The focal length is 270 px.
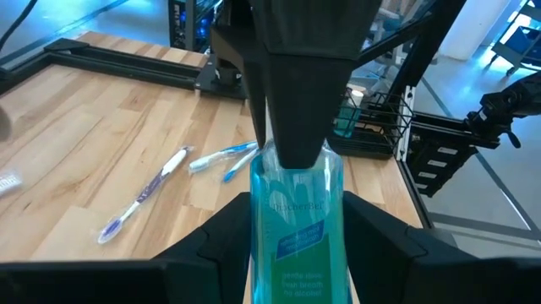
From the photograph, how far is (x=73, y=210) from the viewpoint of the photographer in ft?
1.10

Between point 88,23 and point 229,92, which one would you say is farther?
point 88,23

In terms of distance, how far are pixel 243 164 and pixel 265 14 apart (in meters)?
0.37

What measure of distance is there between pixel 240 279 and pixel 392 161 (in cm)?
52.0

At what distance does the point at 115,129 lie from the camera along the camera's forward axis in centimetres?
45.5

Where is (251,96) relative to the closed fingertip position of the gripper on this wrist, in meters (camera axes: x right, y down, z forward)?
(-0.020, -0.045, 0.015)

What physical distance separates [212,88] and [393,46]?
0.36m

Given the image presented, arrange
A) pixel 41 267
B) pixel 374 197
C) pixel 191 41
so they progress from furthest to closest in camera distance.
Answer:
pixel 191 41, pixel 374 197, pixel 41 267

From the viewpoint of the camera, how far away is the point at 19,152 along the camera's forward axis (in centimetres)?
38.5

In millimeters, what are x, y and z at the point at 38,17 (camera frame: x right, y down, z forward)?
(-2234, -1313, 2594)

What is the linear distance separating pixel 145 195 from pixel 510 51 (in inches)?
190.14

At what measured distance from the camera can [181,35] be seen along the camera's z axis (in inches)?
88.46

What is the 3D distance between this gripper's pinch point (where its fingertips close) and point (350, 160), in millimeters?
425

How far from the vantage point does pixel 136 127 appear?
469mm

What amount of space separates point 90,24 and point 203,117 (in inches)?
115.71

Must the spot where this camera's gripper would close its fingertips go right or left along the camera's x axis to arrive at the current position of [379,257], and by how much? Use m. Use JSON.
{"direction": "right", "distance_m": 0.017}

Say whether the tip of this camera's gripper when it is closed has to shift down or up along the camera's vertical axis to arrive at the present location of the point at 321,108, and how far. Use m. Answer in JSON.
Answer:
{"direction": "up", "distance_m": 0.033}

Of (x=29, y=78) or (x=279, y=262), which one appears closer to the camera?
(x=279, y=262)

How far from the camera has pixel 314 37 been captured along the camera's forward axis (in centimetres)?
8.1

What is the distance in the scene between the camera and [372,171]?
1.642 feet

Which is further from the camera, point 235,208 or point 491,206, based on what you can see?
point 491,206

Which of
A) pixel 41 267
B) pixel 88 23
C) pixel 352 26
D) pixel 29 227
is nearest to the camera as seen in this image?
pixel 41 267

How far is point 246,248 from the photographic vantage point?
8.3cm

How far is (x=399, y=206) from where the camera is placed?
1.468 feet

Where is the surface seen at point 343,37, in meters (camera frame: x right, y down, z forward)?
(0.021, -0.035, 0.082)

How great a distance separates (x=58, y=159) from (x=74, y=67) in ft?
0.92

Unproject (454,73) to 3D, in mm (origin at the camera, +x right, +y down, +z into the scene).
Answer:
(2375, -1054, 3537)
